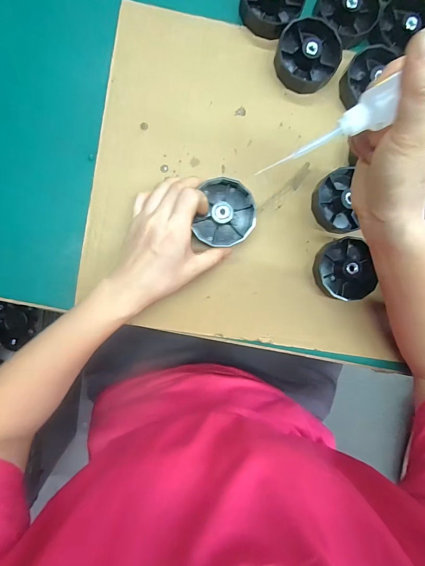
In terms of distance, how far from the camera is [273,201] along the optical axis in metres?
0.330

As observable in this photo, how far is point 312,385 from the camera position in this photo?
46.3cm

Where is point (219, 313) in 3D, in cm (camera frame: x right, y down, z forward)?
(0.7, 3.4, 32.9)

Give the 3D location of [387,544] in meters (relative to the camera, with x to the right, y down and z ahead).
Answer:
(0.109, 0.163, 0.184)

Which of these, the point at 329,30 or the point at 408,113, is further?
the point at 329,30

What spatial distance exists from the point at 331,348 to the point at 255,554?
0.727ft

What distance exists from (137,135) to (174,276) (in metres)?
0.163

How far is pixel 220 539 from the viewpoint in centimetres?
17.7

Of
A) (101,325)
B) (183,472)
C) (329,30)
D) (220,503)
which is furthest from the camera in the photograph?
(329,30)

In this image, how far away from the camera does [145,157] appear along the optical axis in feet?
1.045

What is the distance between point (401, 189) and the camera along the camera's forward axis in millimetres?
202

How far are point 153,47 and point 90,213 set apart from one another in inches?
7.41

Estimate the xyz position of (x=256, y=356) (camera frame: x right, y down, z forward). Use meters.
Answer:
(0.070, 0.116, 0.467)

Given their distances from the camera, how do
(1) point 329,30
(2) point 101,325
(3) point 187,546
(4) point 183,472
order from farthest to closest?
(1) point 329,30, (2) point 101,325, (4) point 183,472, (3) point 187,546

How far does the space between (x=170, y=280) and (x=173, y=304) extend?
4.9 cm

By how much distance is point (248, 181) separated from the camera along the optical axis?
32.7 cm

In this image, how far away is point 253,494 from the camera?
205 mm

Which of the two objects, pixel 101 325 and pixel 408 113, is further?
pixel 101 325

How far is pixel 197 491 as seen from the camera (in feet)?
0.680

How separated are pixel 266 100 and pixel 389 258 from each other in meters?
0.217

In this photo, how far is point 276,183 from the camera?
0.330 metres

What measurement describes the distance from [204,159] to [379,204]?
7.26 inches

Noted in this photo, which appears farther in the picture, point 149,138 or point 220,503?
point 149,138
